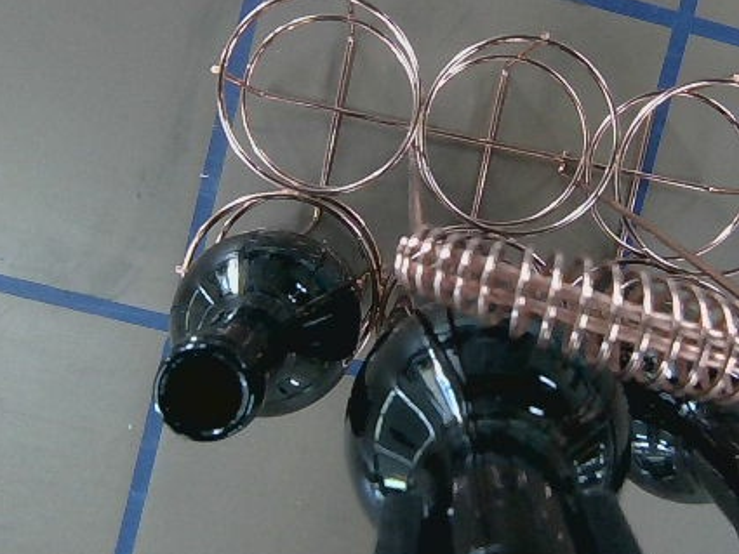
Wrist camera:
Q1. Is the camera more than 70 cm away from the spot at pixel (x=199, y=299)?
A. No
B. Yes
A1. A. No

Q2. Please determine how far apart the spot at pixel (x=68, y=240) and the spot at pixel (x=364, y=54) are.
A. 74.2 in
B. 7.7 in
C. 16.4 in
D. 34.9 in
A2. B. 7.7 in

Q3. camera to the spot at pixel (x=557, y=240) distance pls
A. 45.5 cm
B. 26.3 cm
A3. A. 45.5 cm

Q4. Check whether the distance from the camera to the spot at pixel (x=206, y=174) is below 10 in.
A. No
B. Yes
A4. A. No

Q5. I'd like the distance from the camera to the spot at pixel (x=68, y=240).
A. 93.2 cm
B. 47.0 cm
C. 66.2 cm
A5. B. 47.0 cm

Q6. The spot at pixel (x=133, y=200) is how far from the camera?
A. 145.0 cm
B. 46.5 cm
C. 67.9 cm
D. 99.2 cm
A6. B. 46.5 cm

